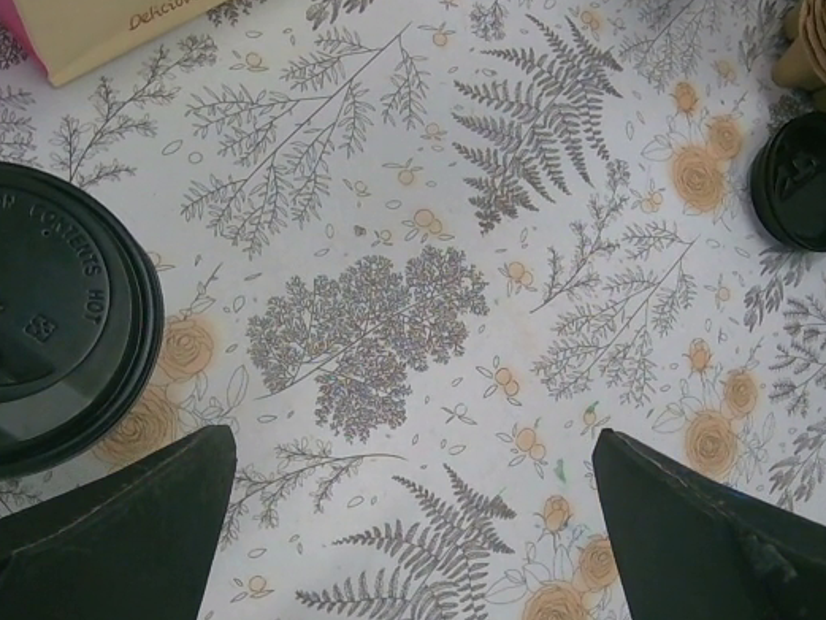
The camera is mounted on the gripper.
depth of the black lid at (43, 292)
16.9 cm from the camera.
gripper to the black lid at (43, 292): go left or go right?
left
